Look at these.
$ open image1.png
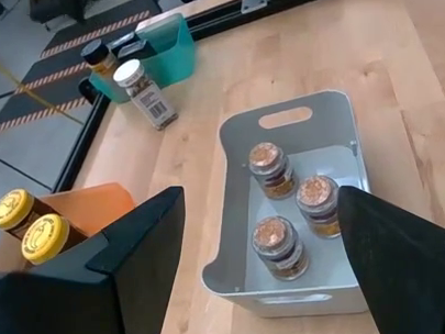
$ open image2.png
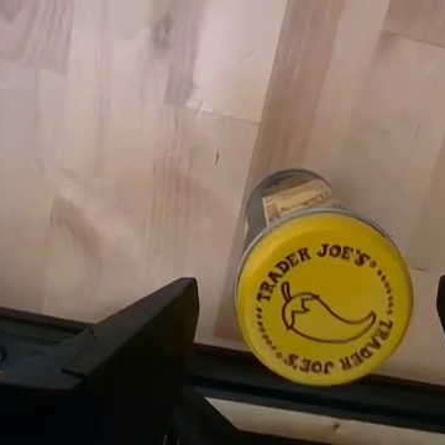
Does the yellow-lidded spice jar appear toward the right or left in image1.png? Left.
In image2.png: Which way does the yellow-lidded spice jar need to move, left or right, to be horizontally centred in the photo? Left.
